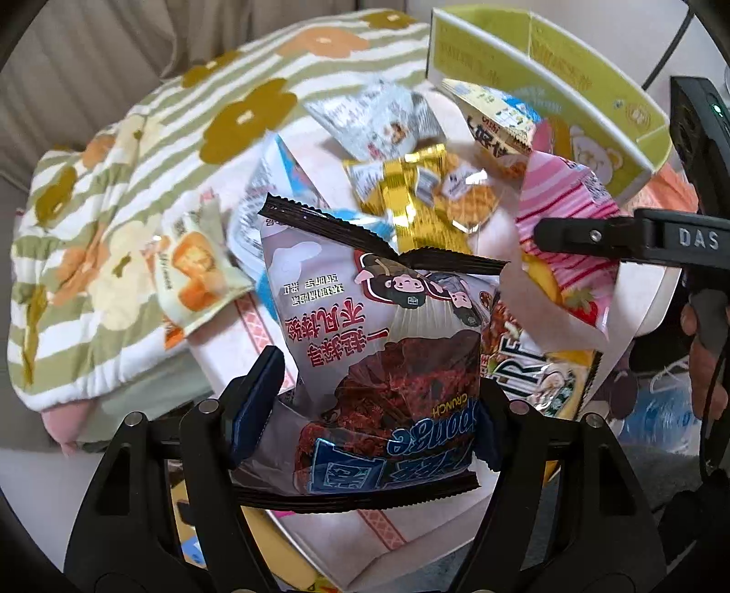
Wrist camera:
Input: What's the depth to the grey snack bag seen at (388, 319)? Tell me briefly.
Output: It's about 2.9 in away.
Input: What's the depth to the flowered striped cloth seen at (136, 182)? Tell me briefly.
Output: It's about 21.5 in away.
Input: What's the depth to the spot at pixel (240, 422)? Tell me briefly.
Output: It's about 2.6 in away.
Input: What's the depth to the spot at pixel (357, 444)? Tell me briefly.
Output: It's about 2.6 in away.
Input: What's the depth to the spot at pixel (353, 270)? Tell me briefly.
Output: It's about 3.2 in away.
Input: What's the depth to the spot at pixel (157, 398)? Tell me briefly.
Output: It's about 19.6 in away.
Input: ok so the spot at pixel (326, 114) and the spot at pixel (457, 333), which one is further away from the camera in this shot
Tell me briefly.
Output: The spot at pixel (326, 114) is farther.
